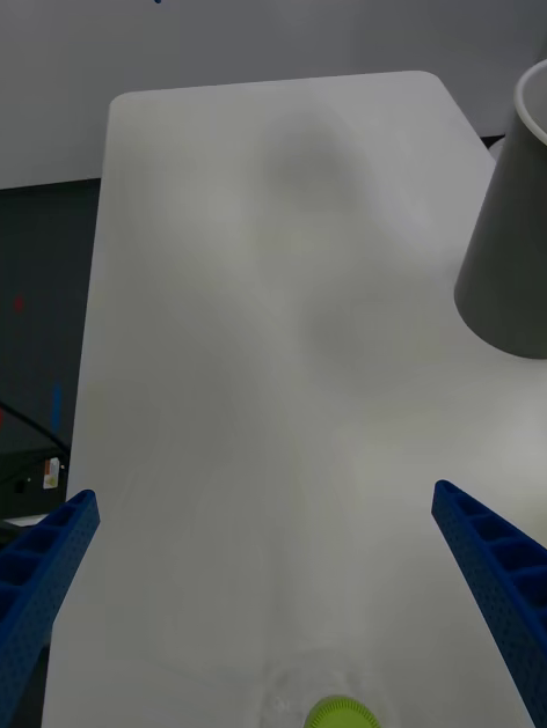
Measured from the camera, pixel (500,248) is 0.429 m away.
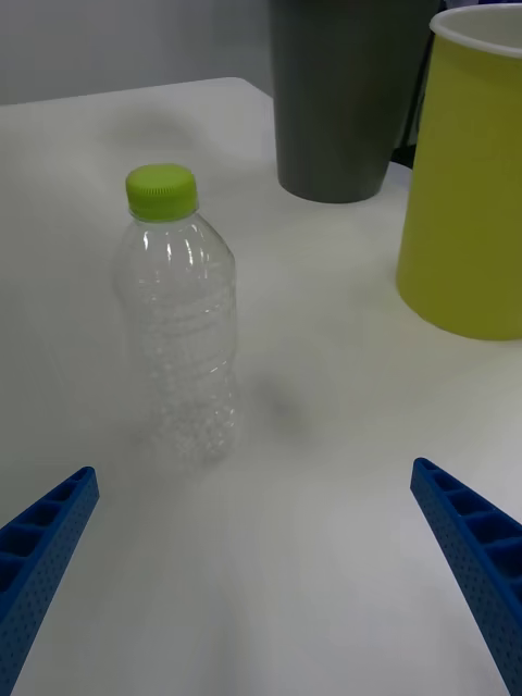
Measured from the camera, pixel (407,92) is 0.504 m away.
